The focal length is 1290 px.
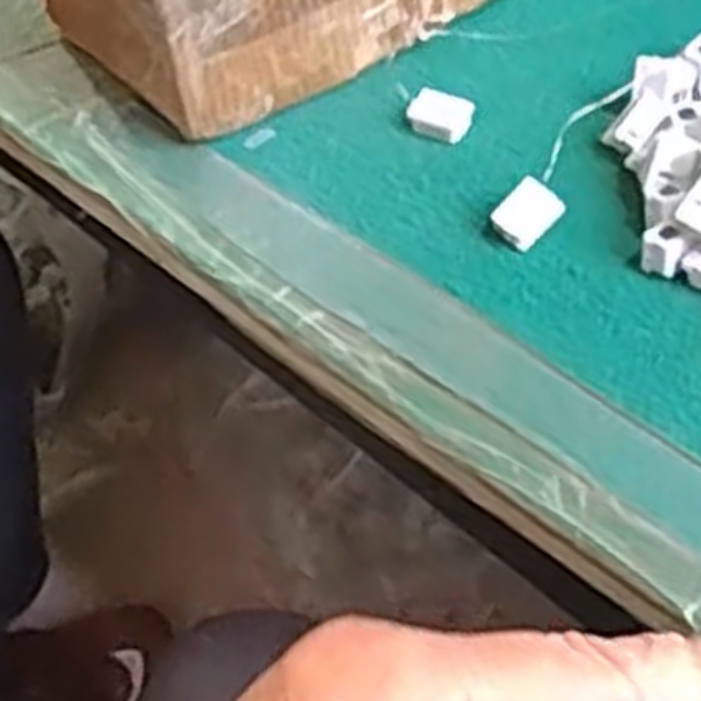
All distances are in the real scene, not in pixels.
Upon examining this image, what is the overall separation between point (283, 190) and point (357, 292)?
76 millimetres

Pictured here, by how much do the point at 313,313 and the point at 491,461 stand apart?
10.4 centimetres

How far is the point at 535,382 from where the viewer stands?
504mm

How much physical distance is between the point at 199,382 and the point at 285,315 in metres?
0.769

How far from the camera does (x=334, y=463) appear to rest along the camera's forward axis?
107.7 centimetres

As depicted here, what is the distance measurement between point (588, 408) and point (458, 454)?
0.176 ft

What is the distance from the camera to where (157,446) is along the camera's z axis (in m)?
1.285

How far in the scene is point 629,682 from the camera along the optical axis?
8.14 inches

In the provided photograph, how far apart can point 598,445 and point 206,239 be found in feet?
0.642

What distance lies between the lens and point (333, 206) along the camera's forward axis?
58.1cm

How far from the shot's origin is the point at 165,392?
128.4 cm

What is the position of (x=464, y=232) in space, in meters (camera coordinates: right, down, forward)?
(0.050, -0.052, 0.563)

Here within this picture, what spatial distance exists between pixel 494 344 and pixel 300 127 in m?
0.167

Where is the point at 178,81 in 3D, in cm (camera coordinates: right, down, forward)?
(-7.8, -12.3, 57.8)

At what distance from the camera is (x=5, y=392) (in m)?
0.797

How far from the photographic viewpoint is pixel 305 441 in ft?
3.582

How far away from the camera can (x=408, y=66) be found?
639 millimetres

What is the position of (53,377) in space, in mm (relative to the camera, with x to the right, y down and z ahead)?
(-280, 24, 1224)
